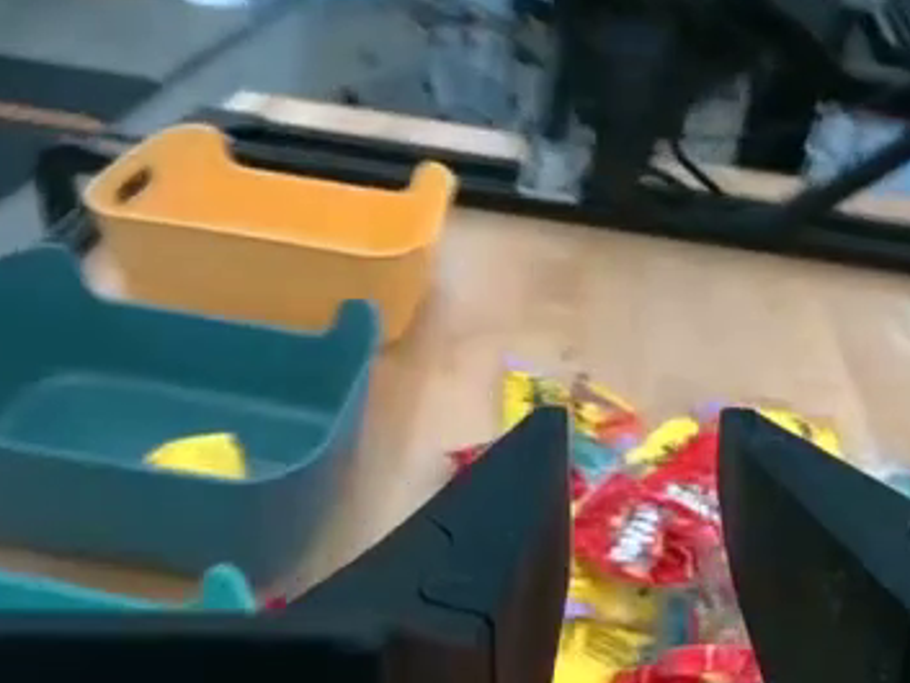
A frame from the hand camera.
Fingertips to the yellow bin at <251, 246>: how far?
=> 415 mm.
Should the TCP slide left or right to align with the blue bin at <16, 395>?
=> Left.
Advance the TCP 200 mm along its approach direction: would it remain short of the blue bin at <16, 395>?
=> Yes.
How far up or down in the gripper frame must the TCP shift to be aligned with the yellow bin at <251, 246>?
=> Down 78 mm.
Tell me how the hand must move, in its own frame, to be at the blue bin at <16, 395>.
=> Left 304 mm / down 139 mm / forward 289 mm.
